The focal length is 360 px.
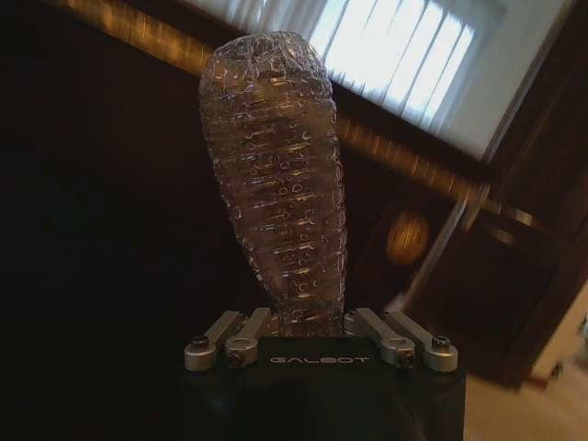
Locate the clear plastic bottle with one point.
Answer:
[277,184]

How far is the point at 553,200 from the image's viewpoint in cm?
170.0
